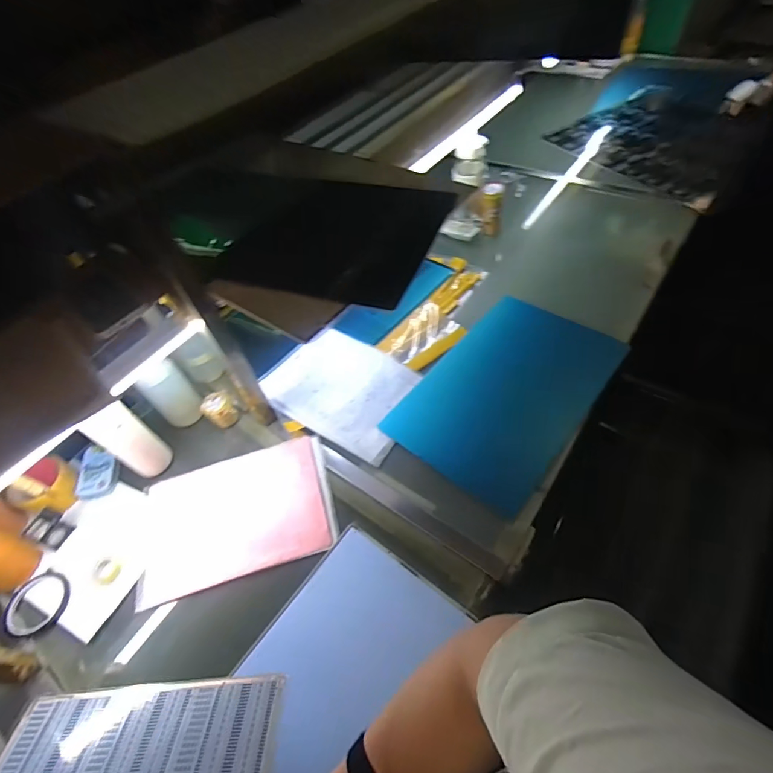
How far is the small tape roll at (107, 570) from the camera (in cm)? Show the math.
Opposite edges: (93, 571), (120, 571)
Actual size: about 4.3 cm
Apparent size = 120 - 93 = 27 px
Focal length: about 430 px
Distance from the camera = focal length * actual size / apparent size = 430 * 4.3 / 27 = 68.5 cm
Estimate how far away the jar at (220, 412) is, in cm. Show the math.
Opposite edges: (205, 396), (236, 423)
Actual size: about 8.0 cm
Apparent size = sqrt((236 - 205)^2 + (423 - 396)^2) = 41 px
Distance from the camera = focal length * actual size / apparent size = 430 * 8.0 / 41 = 83.9 cm
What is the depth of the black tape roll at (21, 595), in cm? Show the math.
Opposite edges: (58, 571), (14, 639)
Actual size: about 12.3 cm
Apparent size = sqrt((58 - 14)^2 + (639 - 571)^2) = 81 px
Distance from the camera = focal length * actual size / apparent size = 430 * 12.3 / 81 = 65.3 cm
